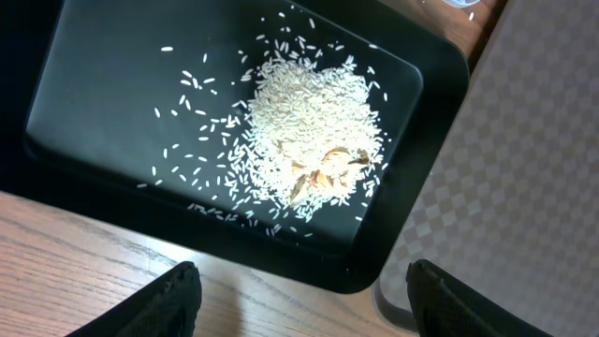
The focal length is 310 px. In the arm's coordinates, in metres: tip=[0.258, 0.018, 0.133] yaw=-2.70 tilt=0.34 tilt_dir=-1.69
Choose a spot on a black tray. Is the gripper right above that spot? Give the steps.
Black tray: at (84, 154)
Spot straight below the gripper: (266, 182)
Gap right in the image ~ -0.123 m
Gap up in the image ~ 0.022 m
Image right, in the arm's axes = (cos(yaw), sin(yaw)) = (cos(-2.70), sin(-2.70)) = (-0.904, -0.427)
Image up, in the arm's axes = (-sin(yaw), cos(yaw)) = (0.427, -0.904)
Move = gap right * image right + gap up * image up = -0.123 * (-0.904, -0.427) + 0.022 * (0.427, -0.904) = (0.121, 0.033) m
New position = tip + move = (0.258, 0.018) + (0.121, 0.033) = (0.379, 0.051) m
Distance to move = sqrt(0.121**2 + 0.033**2) = 0.125 m
Lined up (within 0.02 m)? 0.125 >= 0.02, so no
